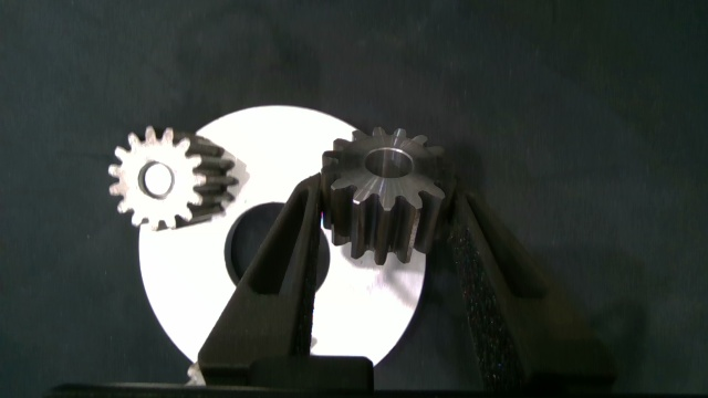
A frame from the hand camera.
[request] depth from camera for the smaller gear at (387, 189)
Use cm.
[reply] approx. 10.5 cm
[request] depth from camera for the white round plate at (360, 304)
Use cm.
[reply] approx. 16.5 cm
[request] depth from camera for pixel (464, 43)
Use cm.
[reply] approx. 16.7 cm
